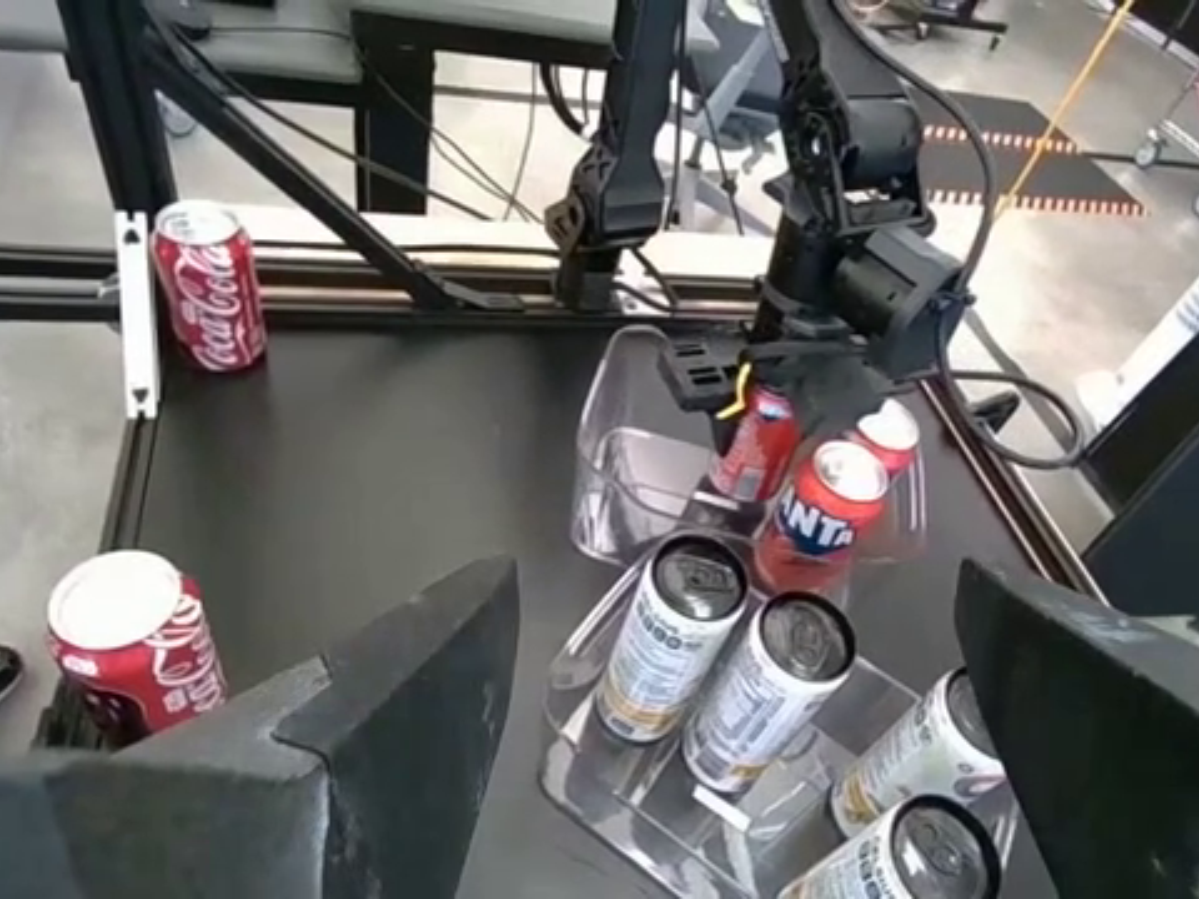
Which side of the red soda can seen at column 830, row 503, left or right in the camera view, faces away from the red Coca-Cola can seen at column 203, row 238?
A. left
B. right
B.
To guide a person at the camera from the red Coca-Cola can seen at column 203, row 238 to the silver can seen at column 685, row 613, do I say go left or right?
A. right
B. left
A.
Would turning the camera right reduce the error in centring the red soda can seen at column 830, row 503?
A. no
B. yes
B.
